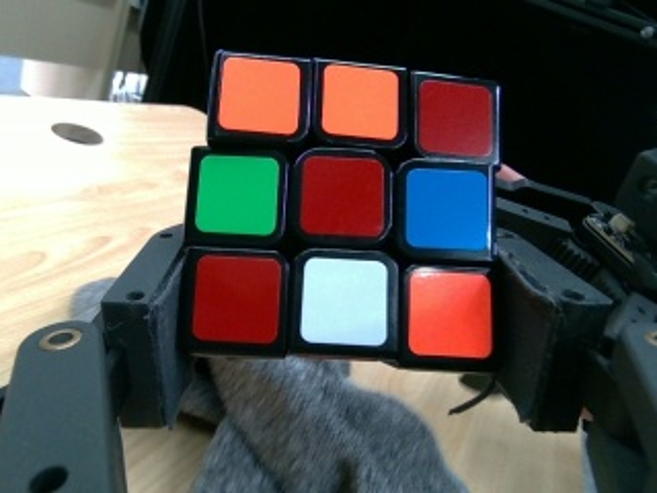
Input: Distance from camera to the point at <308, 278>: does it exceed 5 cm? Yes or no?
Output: yes
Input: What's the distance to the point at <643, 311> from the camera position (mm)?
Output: 180 mm
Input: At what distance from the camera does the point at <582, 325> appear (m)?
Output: 0.075 m
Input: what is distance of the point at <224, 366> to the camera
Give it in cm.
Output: 21.7 cm
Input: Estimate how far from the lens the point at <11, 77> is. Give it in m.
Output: 1.667 m
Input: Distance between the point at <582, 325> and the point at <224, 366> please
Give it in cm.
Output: 17.5 cm
